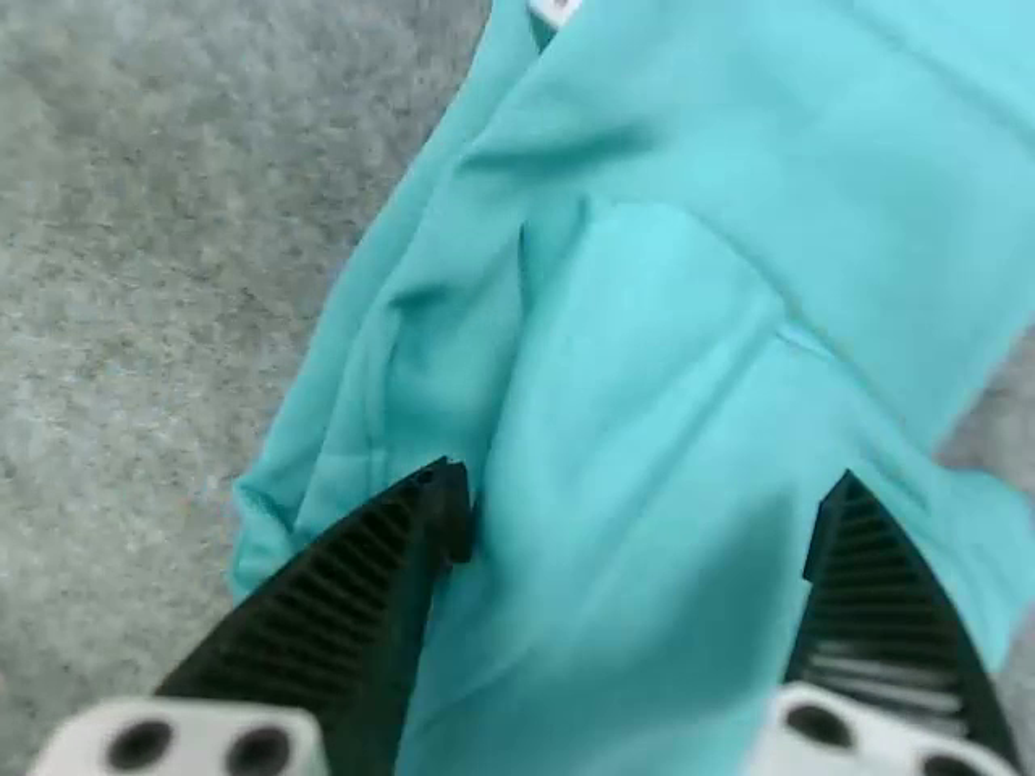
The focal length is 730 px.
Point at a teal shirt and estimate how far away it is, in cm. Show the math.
Position in the image: (696, 324)
Edges: (291, 388), (979, 388)
Span in pixels = 979 - 291 = 688 px
True span ≈ 13.3 cm
Distance = focal length × true span / span in pixels = 730 × 13.3 / 688 = 14.1 cm
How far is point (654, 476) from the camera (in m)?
0.137
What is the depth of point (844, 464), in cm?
13.9
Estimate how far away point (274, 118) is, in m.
0.136
